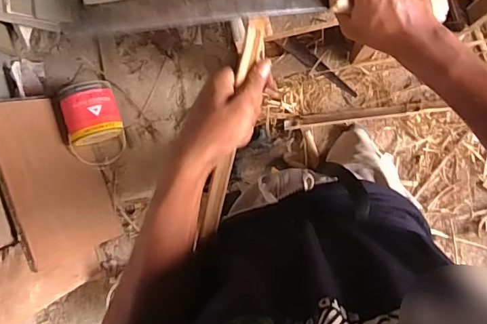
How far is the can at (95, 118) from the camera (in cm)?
137.0
